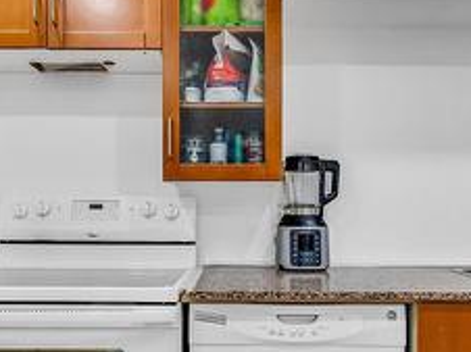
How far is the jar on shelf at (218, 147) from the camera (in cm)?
224.2
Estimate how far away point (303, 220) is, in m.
2.352
